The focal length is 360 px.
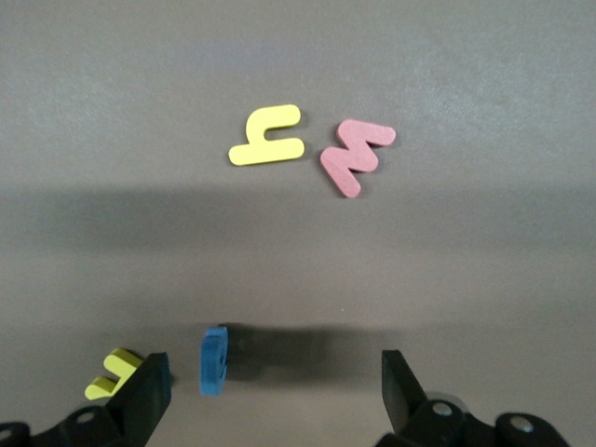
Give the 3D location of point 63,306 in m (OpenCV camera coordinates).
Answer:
(-0.120, 0.042, 0.182)

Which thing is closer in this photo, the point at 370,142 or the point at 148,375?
the point at 148,375

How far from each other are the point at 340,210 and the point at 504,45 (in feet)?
0.340

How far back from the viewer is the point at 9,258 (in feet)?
0.585

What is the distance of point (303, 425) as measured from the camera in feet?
0.632

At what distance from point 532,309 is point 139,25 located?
231mm

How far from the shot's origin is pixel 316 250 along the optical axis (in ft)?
0.577

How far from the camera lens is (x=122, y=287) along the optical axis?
180mm

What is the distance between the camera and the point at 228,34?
15.9 cm

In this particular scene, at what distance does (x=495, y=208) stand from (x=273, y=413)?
155 mm

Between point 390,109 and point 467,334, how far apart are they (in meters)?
0.119

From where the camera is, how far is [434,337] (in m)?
0.183

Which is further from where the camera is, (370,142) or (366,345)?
(366,345)

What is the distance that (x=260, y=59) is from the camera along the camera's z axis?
0.528 ft

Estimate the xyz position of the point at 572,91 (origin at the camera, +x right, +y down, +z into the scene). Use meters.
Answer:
(0.124, -0.061, 0.162)

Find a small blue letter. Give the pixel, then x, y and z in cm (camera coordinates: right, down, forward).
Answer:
[212,359], at (-4.0, 6.2, 16.4)

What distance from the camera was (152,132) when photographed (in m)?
0.167

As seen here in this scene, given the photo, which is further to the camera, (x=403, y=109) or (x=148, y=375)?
(x=403, y=109)
